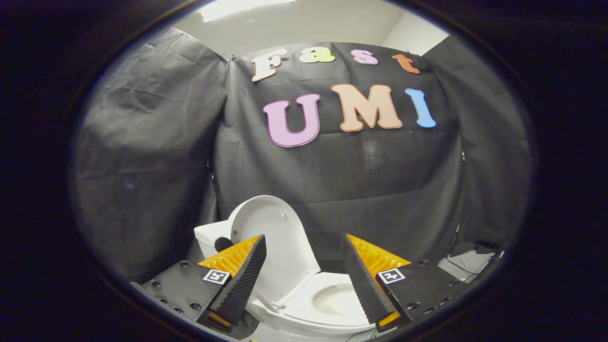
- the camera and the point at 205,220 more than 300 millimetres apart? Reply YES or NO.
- YES.
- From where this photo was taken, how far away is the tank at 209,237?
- About 287 millimetres.
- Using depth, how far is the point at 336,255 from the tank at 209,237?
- About 644 millimetres.
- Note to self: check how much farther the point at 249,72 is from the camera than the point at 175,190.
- About 314 millimetres.
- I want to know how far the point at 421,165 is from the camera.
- About 670 millimetres.
